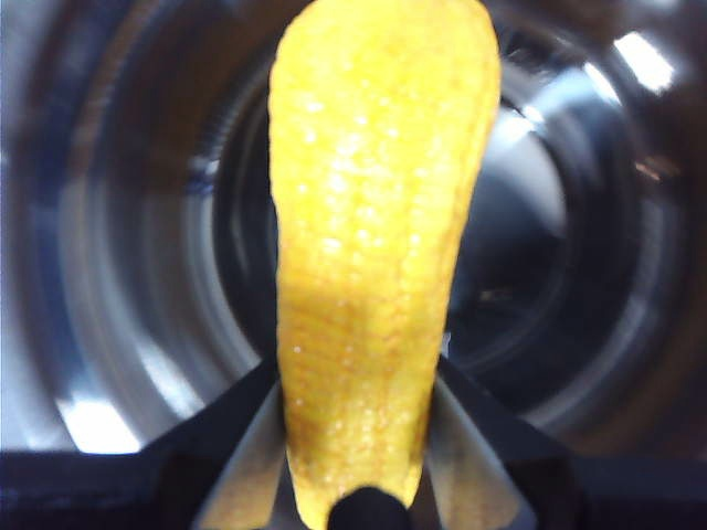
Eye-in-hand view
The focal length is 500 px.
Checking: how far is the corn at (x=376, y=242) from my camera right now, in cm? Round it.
I'd estimate 9 centimetres.
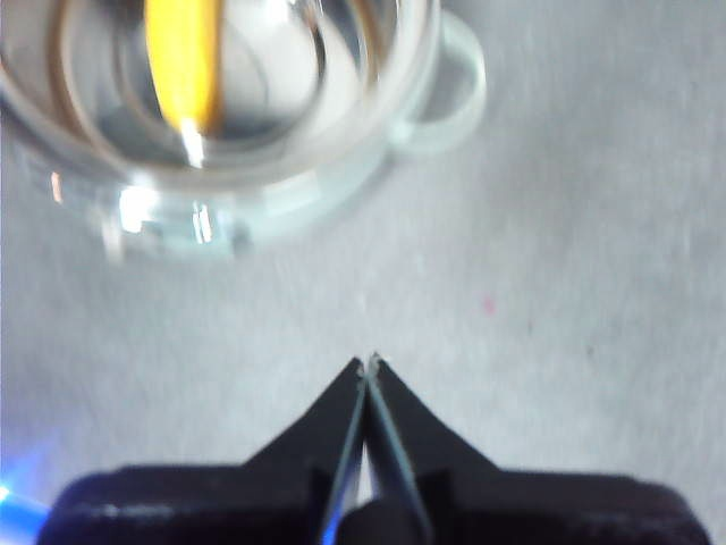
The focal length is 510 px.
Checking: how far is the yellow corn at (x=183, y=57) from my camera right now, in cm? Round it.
I'd estimate 29 centimetres.
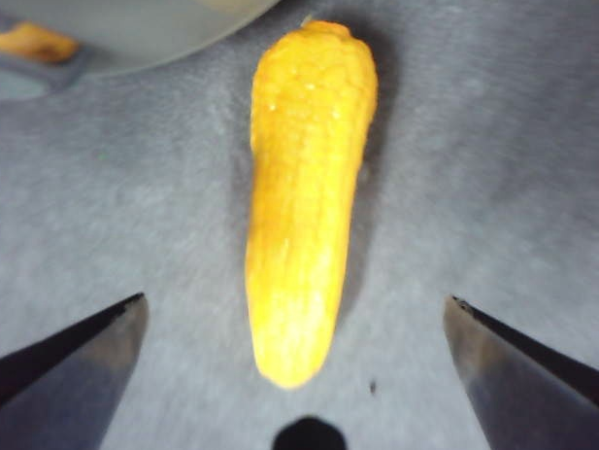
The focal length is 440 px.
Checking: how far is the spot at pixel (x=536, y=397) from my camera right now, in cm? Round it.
I'd estimate 9 centimetres.
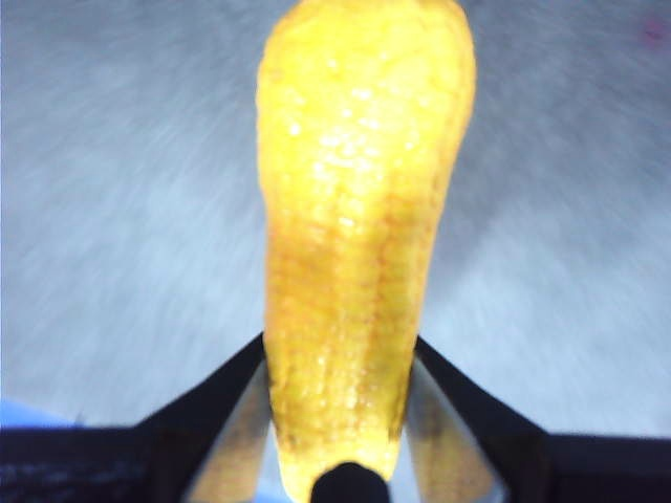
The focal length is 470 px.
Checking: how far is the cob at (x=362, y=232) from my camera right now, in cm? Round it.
I'd estimate 10 centimetres.
